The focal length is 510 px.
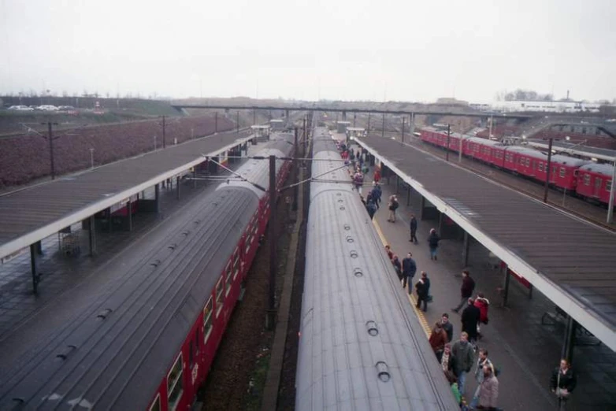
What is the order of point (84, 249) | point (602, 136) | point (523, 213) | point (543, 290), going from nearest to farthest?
1. point (543, 290)
2. point (523, 213)
3. point (84, 249)
4. point (602, 136)

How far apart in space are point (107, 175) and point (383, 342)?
710 inches

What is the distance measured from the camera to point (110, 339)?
22.2ft

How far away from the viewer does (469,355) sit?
9.28 metres

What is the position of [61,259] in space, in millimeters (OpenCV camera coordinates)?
(-9093, 1987, 18672)

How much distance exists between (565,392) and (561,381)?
0.65 feet

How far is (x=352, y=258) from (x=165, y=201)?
70.8 ft

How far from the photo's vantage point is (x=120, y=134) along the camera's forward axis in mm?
52812

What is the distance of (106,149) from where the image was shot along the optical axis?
4584 centimetres

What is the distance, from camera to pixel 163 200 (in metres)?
30.3

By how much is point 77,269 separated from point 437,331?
13.0 m

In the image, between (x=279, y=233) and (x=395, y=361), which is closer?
(x=395, y=361)

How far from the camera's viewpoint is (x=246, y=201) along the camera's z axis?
17.0 meters

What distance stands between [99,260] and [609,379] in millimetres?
16058

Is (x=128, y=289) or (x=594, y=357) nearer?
(x=128, y=289)

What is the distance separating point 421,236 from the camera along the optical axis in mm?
21750

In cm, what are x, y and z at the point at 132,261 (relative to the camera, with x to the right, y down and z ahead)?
(-353, 113, 1020)

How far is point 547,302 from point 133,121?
2415 inches

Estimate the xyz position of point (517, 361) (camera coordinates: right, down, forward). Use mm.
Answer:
(4585, 3428, 11117)

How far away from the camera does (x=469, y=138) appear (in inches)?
2021

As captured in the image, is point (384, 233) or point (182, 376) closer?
point (182, 376)

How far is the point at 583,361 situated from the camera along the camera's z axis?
450 inches

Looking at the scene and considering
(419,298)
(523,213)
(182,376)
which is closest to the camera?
(182,376)
